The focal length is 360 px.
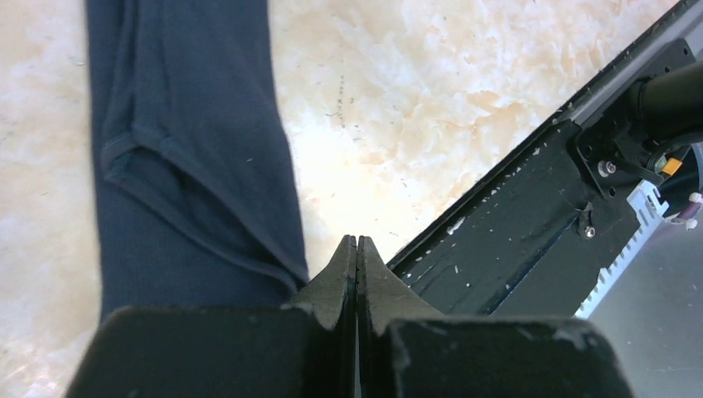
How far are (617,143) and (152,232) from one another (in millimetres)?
337

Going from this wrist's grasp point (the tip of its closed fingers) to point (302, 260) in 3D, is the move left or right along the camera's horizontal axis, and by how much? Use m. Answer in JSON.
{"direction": "left", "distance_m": 0.030}

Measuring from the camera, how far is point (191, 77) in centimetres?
17.6

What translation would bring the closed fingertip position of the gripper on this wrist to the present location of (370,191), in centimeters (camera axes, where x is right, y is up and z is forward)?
(0.8, 2.4, 7.1)

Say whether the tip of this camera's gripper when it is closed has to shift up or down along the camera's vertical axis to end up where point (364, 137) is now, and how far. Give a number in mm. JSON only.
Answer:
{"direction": "up", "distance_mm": 57}

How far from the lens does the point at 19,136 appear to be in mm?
158

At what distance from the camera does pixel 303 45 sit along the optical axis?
8.31 inches

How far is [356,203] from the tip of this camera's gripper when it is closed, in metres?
0.068

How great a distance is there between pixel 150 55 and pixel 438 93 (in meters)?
0.172

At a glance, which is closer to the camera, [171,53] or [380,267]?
[380,267]

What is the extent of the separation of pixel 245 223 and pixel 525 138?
214 mm

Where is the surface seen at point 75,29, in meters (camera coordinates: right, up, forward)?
(-0.134, 0.081, 0.169)

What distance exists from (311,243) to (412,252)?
0.066m

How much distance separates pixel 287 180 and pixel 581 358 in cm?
17.7

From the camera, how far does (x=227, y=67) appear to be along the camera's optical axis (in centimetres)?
18.5

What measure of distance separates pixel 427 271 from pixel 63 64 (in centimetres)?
22.2

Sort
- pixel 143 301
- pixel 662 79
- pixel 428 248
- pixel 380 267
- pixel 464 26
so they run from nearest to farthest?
pixel 380 267 → pixel 143 301 → pixel 428 248 → pixel 464 26 → pixel 662 79

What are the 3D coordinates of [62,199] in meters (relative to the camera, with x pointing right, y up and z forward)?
(-0.135, 0.000, 0.162)

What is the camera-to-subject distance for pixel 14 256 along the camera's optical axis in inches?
6.06

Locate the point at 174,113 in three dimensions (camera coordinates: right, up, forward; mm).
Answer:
(-87, 41, 168)

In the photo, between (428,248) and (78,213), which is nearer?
(78,213)

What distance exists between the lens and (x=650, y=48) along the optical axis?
13.36 inches

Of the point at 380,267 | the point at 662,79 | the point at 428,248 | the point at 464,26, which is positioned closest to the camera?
the point at 380,267

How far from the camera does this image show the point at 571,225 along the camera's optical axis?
0.898 feet

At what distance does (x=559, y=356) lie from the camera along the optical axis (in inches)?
1.21

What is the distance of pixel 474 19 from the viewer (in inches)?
10.31

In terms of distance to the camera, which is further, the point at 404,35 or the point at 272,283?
the point at 404,35
